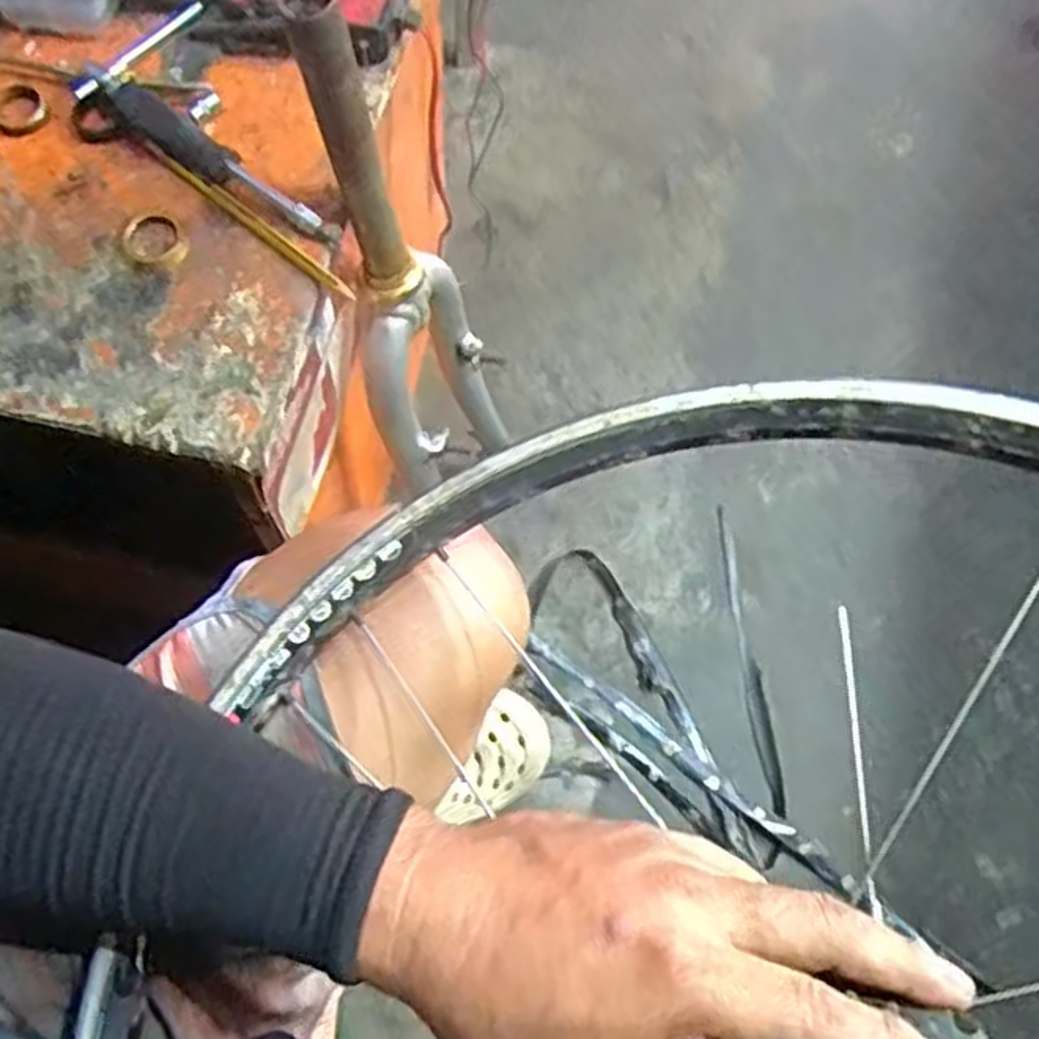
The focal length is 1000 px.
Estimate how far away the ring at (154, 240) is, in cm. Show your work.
Endpoints: (120, 242), (188, 242)
True span ~ 4.0 cm
Apparent span = 188 - 120 = 68 px
Depth = focal length * true span / apparent span = 1000 * 4.0 / 68 = 58.8 cm
